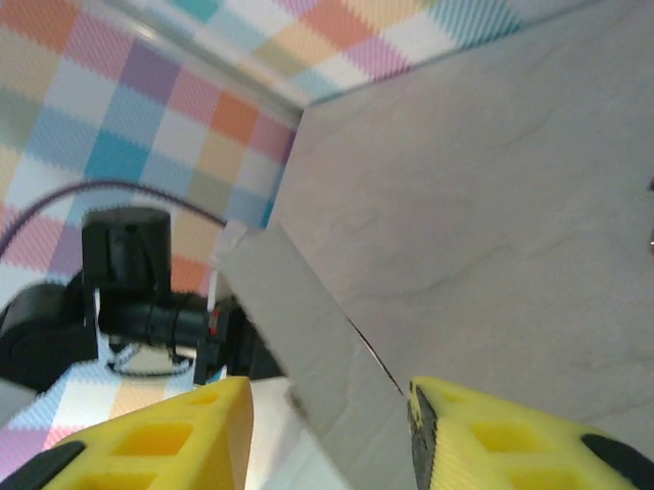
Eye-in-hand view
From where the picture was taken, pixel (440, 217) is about 0.484 metres away.
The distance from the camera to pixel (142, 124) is 0.734 metres.
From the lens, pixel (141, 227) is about 0.323 metres away.
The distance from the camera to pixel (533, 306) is 0.368 metres.
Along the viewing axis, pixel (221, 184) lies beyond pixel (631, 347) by 0.526 metres.
